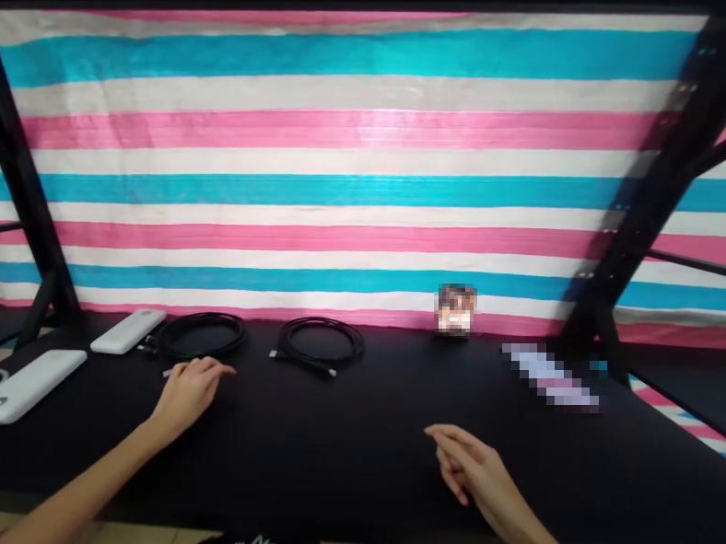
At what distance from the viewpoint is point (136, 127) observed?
0.387 m

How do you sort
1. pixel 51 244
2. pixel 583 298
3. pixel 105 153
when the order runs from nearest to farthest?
pixel 105 153
pixel 51 244
pixel 583 298

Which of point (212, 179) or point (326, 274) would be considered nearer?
point (212, 179)

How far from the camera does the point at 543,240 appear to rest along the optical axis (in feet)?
2.152

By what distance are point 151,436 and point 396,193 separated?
0.581 meters

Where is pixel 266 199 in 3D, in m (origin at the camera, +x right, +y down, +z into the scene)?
(-0.182, -0.182, 0.507)

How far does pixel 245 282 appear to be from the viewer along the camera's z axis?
1.992 feet

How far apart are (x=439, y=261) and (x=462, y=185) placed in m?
0.204

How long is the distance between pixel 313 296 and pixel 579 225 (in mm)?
548

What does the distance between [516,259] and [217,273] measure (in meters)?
0.629

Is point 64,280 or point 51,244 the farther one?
point 64,280

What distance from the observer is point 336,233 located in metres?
0.576

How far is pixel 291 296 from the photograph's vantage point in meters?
0.634

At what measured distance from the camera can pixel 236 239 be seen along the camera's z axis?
549mm

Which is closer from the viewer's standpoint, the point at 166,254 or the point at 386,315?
the point at 166,254

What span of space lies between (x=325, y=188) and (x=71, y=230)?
1.799 ft

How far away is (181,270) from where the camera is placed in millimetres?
565

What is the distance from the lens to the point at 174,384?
0.365 meters

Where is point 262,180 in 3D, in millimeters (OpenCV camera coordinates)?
(-183, -221, 485)

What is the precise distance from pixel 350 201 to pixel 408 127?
182 mm

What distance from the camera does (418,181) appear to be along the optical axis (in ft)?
1.773

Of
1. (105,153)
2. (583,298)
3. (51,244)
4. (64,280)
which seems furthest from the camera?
(583,298)

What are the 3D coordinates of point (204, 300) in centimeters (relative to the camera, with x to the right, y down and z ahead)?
(-36.0, 8.8, 60.8)
